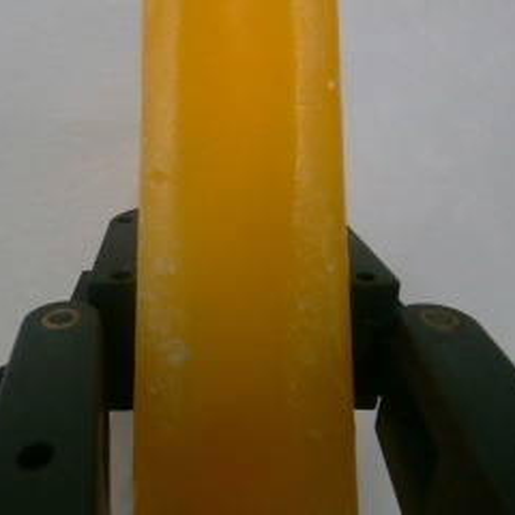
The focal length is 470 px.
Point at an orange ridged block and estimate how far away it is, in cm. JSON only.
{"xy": [245, 436], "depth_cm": 6.9}
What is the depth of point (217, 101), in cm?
7.6
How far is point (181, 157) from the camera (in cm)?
7.5
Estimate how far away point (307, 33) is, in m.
0.08
